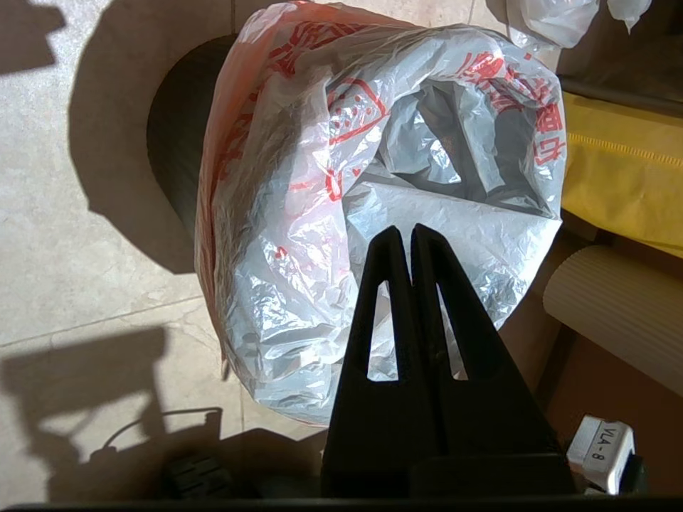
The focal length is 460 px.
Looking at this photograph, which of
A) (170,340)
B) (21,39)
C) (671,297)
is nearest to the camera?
(21,39)

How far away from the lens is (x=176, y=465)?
23.20 inches

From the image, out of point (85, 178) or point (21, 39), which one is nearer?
point (21, 39)

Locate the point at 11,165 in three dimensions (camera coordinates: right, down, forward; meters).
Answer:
(-0.262, -0.072, 0.380)

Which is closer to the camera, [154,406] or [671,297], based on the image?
[154,406]

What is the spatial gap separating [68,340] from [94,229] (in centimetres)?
12.4

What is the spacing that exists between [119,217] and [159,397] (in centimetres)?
24.4

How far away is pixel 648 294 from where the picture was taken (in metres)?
0.692

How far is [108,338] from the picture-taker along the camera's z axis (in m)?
0.497

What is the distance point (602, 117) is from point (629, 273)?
27.7 cm

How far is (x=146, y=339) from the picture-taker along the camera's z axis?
52.3 centimetres

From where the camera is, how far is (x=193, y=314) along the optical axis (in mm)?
542

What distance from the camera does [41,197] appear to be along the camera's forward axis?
15.84 inches

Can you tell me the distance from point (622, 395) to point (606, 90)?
0.719 meters

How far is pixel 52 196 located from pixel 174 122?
128mm

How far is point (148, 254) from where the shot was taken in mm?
478

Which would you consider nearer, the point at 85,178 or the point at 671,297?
the point at 85,178

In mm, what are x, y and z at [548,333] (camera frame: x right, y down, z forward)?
(516, 193, 1124)

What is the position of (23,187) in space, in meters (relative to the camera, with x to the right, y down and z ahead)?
(-0.260, -0.056, 0.392)

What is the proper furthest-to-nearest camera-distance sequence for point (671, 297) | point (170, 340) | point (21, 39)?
point (671, 297), point (170, 340), point (21, 39)

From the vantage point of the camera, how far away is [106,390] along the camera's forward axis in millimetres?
525

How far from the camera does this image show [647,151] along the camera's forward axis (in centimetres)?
54.9

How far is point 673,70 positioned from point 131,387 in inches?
32.99
